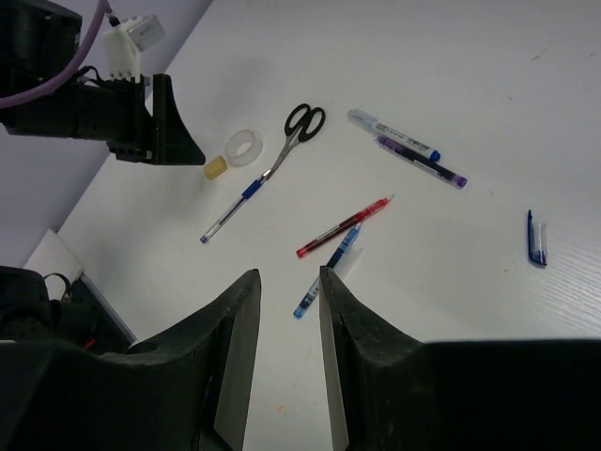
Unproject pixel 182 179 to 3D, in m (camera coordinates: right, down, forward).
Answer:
(-0.186, -0.075, 0.578)

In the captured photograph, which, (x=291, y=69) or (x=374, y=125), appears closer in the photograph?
(x=374, y=125)

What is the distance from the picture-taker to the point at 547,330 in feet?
0.925

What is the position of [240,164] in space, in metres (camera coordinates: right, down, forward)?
(-0.087, -0.089, 0.525)

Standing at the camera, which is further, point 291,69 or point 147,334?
point 291,69

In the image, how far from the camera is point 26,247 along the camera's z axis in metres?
0.715

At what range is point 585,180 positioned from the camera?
30.7cm

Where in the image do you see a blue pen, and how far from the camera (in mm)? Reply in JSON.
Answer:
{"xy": [345, 245], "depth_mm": 391}

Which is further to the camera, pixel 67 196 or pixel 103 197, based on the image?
pixel 67 196

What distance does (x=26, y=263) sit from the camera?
0.722 m

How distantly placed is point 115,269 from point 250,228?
260 millimetres

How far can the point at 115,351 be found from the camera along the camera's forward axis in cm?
50.0

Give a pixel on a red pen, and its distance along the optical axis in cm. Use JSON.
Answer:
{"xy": [344, 226], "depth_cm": 40.0}

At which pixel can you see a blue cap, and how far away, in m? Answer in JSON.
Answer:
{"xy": [536, 238], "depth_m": 0.307}

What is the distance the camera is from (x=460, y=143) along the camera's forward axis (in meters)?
0.375

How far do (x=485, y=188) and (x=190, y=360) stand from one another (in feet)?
1.136

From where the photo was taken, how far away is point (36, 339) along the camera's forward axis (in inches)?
17.94

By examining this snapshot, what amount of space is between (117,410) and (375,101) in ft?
1.492

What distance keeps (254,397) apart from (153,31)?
0.402m

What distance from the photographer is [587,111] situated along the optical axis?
0.327m
